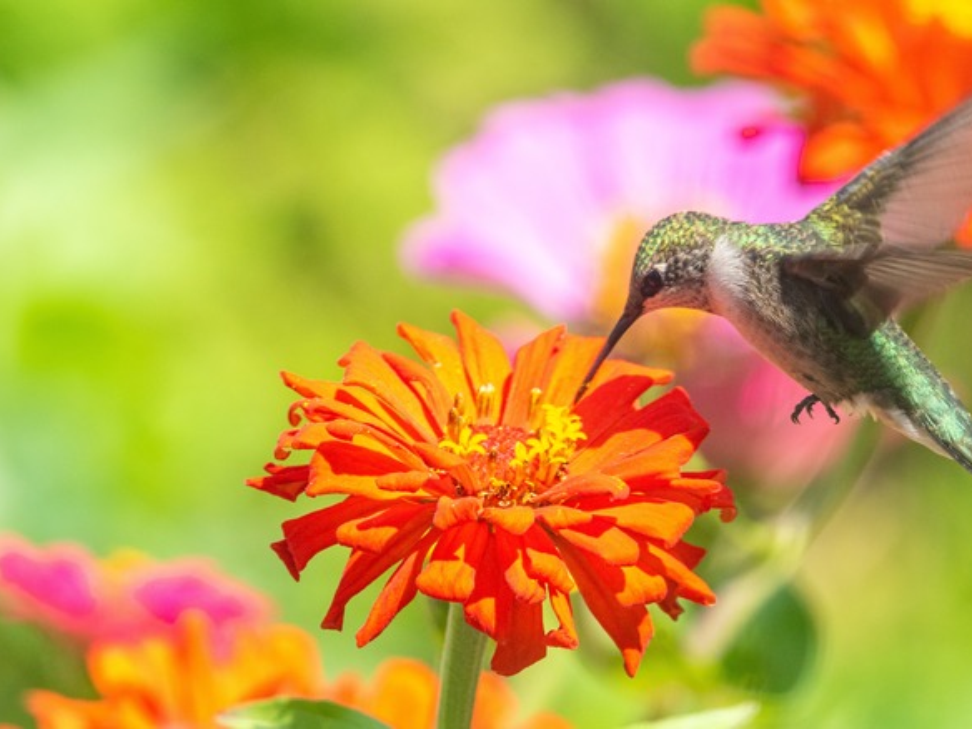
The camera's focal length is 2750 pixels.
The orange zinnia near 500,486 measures 6.0 centimeters across.
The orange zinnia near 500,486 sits 38.7 centimeters from the camera.
